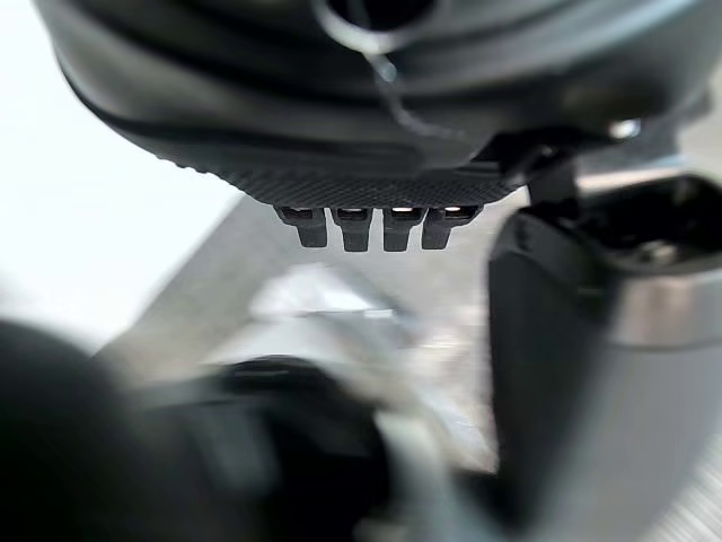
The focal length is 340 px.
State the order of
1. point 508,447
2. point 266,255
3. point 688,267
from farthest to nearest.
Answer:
point 266,255, point 508,447, point 688,267

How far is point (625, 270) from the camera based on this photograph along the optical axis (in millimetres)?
39

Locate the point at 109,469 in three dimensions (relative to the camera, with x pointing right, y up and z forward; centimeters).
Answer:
(-5.6, -3.8, 7.0)

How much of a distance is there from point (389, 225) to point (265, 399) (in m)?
0.070

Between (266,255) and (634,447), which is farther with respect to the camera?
(266,255)

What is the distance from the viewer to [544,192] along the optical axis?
0.153 feet

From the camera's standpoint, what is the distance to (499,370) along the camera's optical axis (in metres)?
0.060

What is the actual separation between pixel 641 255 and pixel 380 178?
0.123 feet

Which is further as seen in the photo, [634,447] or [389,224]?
[389,224]

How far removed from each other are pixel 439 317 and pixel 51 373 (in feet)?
1.983

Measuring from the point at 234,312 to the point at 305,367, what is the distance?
2.070ft

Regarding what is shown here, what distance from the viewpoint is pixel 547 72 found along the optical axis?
0.116 feet

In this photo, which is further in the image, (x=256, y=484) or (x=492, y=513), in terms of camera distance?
(x=256, y=484)

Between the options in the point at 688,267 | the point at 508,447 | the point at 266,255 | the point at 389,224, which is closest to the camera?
the point at 688,267

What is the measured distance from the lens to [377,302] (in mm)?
650

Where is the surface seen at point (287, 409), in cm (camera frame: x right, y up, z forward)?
(-2.3, -3.1, 8.8)

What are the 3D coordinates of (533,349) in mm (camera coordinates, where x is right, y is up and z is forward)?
(24, -9, 51)

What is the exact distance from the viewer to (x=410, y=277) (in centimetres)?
64.4

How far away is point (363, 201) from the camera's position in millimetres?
78

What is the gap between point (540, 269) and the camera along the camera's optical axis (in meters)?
0.047

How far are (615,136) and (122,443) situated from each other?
0.106m

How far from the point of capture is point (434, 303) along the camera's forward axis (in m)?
0.643
